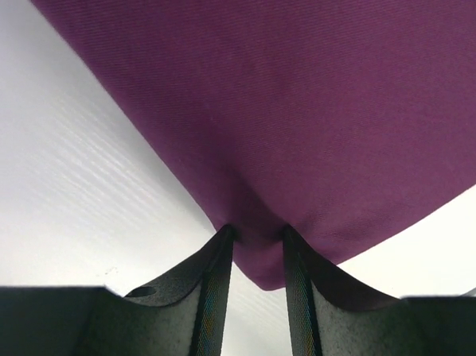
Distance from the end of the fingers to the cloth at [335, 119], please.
About 2.6 inches
